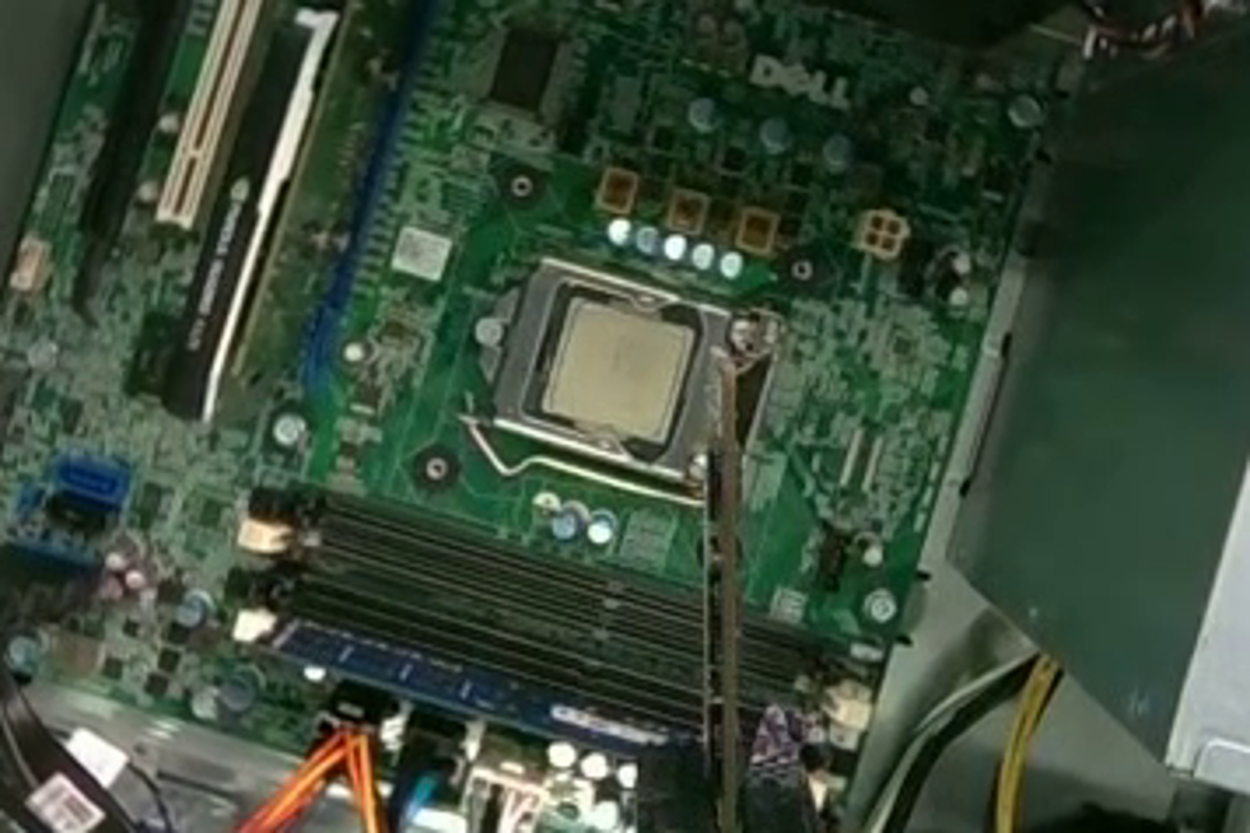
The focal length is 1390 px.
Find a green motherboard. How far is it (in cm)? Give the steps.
Pixel: (428, 187)
Opposite edges: (51, 144), (967, 452)
Apparent size = sqrt((967 - 51)^2 + (452 - 144)^2) = 966 px
Physical size ≈ 24.8 cm
Depth = focal length * physical size / apparent size = 1390 * 24.8 / 966 = 35.7 cm
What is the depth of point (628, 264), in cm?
35.5
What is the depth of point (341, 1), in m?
0.288
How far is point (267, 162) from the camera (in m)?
0.286
